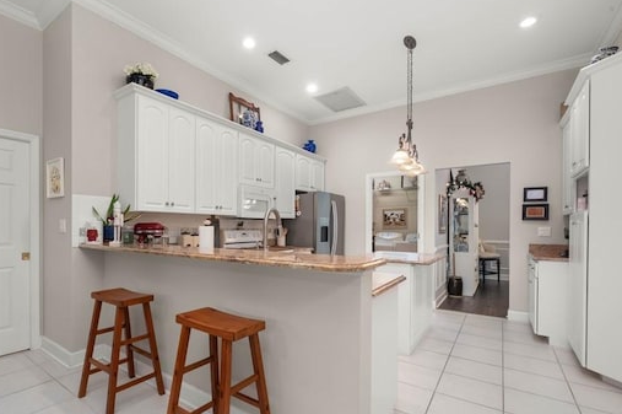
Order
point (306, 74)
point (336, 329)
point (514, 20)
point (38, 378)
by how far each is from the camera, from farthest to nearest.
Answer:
point (306, 74)
point (514, 20)
point (38, 378)
point (336, 329)

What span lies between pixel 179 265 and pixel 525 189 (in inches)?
168

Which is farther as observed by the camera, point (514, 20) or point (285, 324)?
point (514, 20)

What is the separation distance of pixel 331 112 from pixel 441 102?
1695mm

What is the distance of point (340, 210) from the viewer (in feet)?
18.0

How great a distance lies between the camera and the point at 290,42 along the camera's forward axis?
3.53 metres

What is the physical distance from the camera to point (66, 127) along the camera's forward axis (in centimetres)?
259

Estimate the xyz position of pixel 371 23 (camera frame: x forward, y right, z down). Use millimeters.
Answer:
(3274, 555, -1760)

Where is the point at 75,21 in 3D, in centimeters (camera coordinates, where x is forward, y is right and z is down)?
(262, -203, -158)

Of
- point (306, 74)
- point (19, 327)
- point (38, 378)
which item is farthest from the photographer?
point (306, 74)

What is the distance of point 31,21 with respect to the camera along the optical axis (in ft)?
9.23

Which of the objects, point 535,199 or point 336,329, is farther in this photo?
point 535,199

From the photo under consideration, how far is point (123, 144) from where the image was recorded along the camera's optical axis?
2838mm

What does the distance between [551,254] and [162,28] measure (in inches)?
194

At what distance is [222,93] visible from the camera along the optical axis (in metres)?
4.19

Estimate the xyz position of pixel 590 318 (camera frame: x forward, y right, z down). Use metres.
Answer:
(2.63, 2.10, 0.86)

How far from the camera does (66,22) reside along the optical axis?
2652mm

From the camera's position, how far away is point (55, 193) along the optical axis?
8.64ft

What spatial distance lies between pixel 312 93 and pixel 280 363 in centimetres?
408

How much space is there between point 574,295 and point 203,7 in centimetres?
421

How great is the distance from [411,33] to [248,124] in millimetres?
2162

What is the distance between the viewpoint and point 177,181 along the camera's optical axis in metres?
3.15

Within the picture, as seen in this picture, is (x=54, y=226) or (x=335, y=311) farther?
(x=54, y=226)
